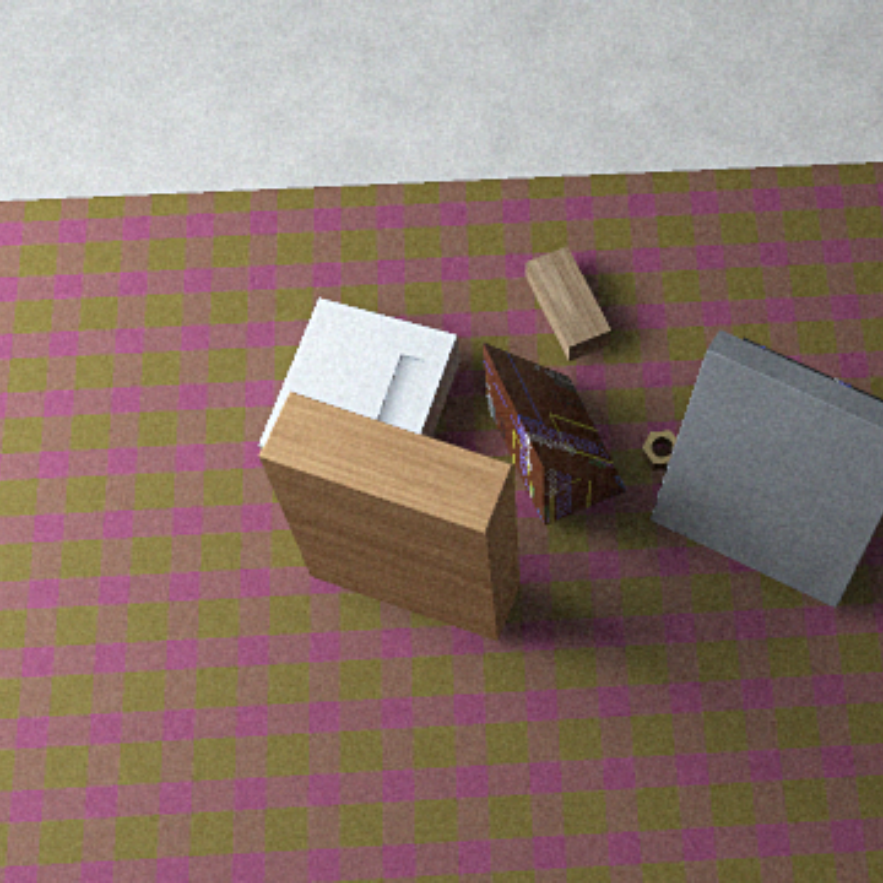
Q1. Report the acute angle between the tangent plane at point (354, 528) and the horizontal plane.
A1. approx. 90 degrees

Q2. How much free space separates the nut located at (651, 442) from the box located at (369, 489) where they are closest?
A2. approx. 9.9 cm

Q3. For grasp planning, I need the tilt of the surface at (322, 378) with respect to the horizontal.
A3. approx. 0 degrees

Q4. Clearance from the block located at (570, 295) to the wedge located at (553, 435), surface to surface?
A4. approx. 1.0 cm

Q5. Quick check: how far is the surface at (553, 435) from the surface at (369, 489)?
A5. approx. 15.7 cm

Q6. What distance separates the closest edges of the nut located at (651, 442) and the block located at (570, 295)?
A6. approx. 6.3 cm

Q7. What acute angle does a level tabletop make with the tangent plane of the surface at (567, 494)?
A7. approx. 90 degrees

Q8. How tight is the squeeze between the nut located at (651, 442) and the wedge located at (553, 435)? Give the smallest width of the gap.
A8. approx. 1.7 cm

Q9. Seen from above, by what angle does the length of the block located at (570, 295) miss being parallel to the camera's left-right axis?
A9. approx. 68 degrees

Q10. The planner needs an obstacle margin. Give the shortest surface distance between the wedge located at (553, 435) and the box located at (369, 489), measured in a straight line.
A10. approx. 3.6 cm

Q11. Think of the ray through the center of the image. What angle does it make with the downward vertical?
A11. approx. 24 degrees

